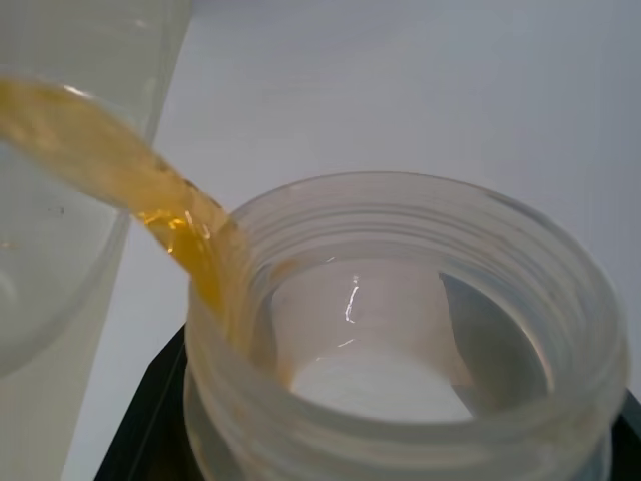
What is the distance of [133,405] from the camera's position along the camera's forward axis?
69mm

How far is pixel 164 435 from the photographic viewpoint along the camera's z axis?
0.066 metres

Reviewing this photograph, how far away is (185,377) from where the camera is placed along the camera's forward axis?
0.233 ft

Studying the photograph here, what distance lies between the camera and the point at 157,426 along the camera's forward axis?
67mm
